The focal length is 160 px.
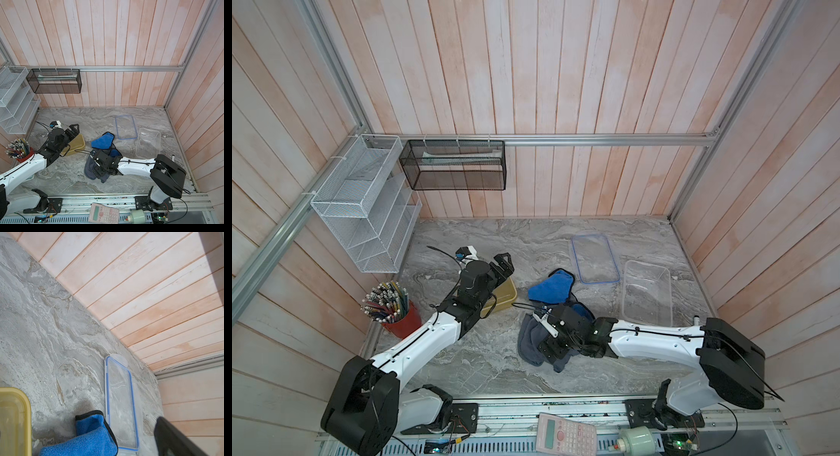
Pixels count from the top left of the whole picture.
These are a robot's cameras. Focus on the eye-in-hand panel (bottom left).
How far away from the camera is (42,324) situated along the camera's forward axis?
1.056 ft

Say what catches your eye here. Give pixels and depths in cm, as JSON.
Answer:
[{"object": "blue cloth", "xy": [75, 452], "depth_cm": 24.3}]

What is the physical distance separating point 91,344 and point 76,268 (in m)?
0.212

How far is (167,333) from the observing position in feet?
2.255

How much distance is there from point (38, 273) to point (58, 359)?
0.696ft

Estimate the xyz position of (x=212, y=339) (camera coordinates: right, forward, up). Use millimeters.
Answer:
(386, 725, 21)

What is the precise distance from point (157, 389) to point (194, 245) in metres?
0.559

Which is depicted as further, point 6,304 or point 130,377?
point 130,377

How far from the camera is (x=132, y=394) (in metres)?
0.569

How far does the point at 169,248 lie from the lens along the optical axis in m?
0.438

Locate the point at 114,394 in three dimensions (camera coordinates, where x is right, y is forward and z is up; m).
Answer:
(0.003, 0.478, -0.138)

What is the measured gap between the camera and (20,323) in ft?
0.900

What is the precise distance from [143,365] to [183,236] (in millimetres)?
472

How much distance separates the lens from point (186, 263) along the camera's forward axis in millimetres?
476

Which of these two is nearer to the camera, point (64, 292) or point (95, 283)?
point (64, 292)

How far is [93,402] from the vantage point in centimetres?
38.6

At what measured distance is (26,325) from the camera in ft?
0.937

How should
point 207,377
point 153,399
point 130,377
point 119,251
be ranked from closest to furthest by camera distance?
point 119,251 < point 130,377 < point 153,399 < point 207,377
